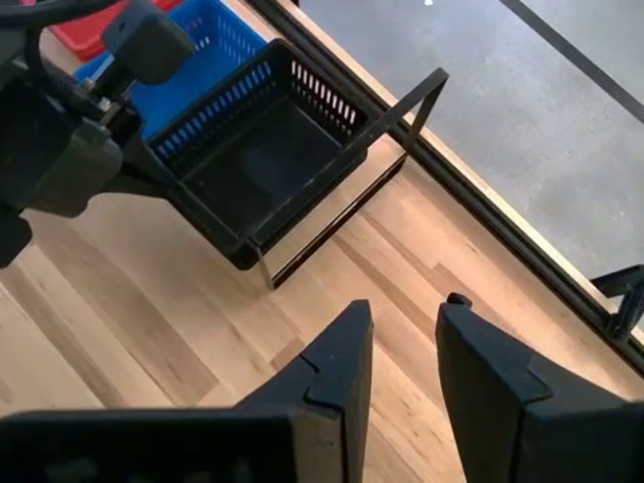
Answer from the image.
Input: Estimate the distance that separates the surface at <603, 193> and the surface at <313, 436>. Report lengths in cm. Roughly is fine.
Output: It comes to 173 cm.
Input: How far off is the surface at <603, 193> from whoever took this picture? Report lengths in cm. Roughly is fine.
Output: Roughly 144 cm from the viewpoint.
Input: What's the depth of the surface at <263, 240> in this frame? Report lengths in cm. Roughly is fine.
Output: Roughly 30 cm.
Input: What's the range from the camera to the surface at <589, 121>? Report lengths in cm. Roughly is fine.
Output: I'd say 153 cm.
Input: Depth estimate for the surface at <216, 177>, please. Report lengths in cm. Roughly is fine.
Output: 45 cm.
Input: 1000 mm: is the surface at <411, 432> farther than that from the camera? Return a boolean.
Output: False
